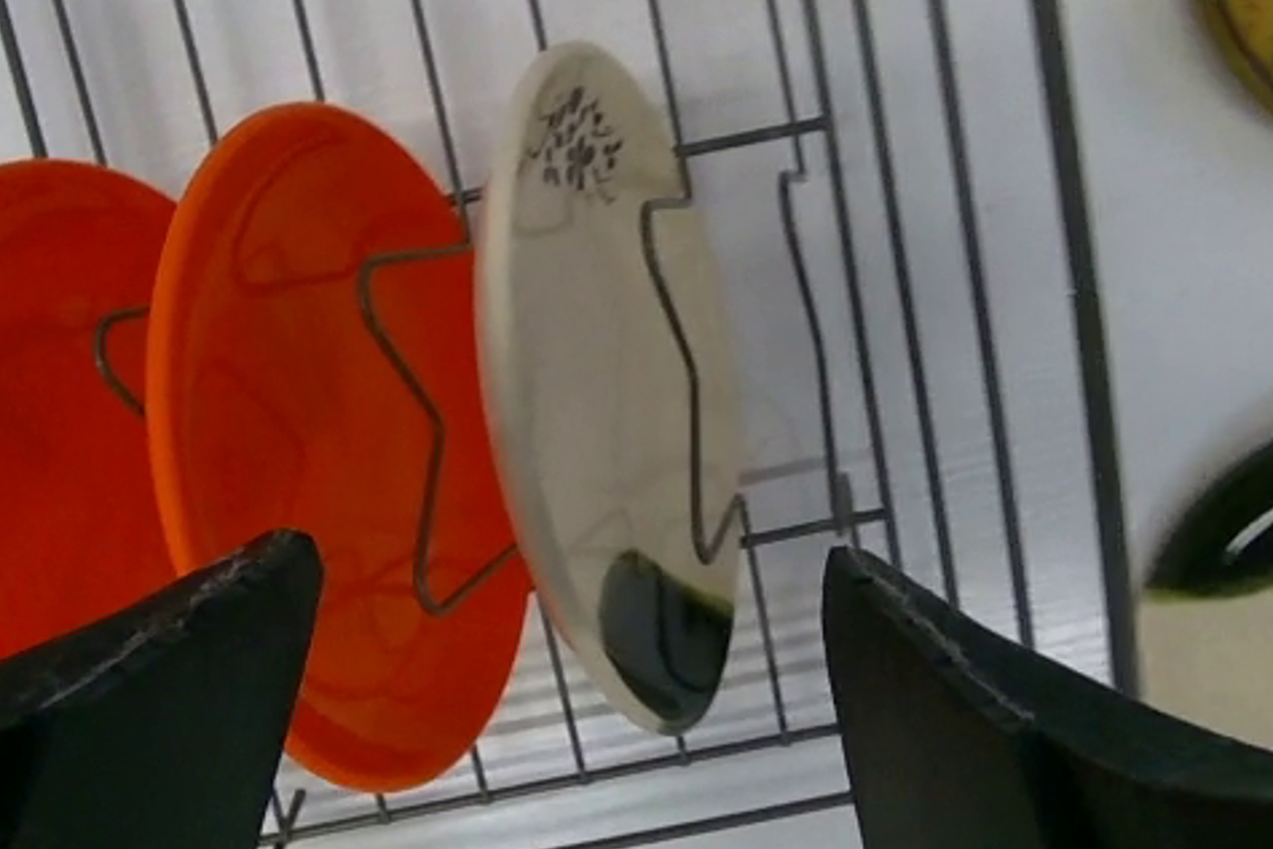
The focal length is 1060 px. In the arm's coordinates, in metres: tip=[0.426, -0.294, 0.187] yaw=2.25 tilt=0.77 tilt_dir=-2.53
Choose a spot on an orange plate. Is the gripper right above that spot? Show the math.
Orange plate: pixel (280, 416)
Going straight down, the gripper lands at: (561, 531)
Offset right in the image ~ -0.052 m
Offset up in the image ~ 0.016 m
Image right, in the arm's axes = (cos(yaw), sin(yaw)) = (cos(2.25), sin(2.25)) = (-0.628, 0.778)
Image up, in the arm's axes = (-sin(yaw), cos(yaw)) = (-0.778, -0.628)
Move = offset right * image right + offset up * image up = -0.052 * (-0.628, 0.778) + 0.016 * (-0.778, -0.628) = (0.020, -0.051) m
Goal = tip + move = (0.426, -0.294) + (0.020, -0.051) = (0.446, -0.345) m
Distance to move = sqrt(0.020**2 + (-0.051)**2) = 0.055 m
Lined up (within 0.02 m)? 0.055 >= 0.02, so no
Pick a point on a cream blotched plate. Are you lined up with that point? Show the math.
Cream blotched plate: pixel (585, 376)
Going straight down, the gripper lands at: (561, 531)
Offset right in the image ~ 0.005 m
Offset up in the image ~ 0.023 m
Image right, in the arm's axes = (cos(yaw), sin(yaw)) = (cos(2.25), sin(2.25)) = (-0.628, 0.778)
Image up, in the arm's axes = (-sin(yaw), cos(yaw)) = (-0.778, -0.628)
Move = offset right * image right + offset up * image up = 0.005 * (-0.628, 0.778) + 0.023 * (-0.778, -0.628) = (-0.021, -0.011) m
Goal = tip + move = (0.426, -0.294) + (-0.021, -0.011) = (0.405, -0.305) m
Distance to move = sqrt((-0.021)**2 + (-0.011)**2) = 0.024 m
Lined up (within 0.02 m)? 0.024 >= 0.02, so no
